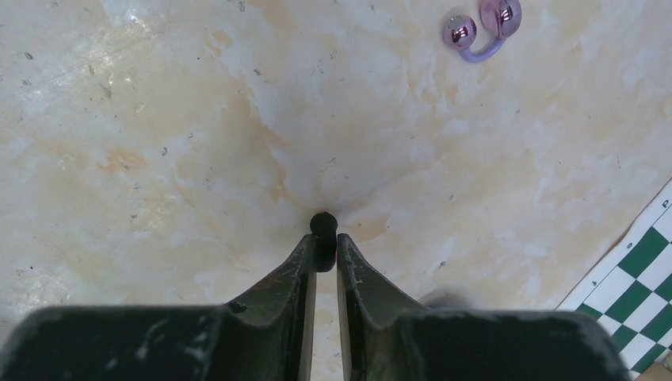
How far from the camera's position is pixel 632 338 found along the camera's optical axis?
0.32 m

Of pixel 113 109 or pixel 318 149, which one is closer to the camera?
pixel 113 109

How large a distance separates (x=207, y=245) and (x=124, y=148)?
0.173ft

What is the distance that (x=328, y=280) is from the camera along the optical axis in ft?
0.60

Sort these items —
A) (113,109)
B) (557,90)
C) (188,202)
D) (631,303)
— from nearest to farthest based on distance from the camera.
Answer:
1. (113,109)
2. (188,202)
3. (557,90)
4. (631,303)

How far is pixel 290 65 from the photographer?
0.13 meters

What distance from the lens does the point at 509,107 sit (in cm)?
17.0

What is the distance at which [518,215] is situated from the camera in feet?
0.67

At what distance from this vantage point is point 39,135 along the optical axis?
118 millimetres

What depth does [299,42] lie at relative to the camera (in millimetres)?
130

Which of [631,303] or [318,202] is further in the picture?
[631,303]

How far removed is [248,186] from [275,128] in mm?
28

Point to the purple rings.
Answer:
(460, 34)

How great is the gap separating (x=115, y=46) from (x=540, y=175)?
8.34 inches

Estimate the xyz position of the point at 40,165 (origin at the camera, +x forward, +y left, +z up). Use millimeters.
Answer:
(122, 106, 10)

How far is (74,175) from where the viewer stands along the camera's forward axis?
0.13 meters

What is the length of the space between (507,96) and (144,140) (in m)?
0.16

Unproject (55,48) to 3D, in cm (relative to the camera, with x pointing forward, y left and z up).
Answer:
(10.9, 9.1, 4.7)
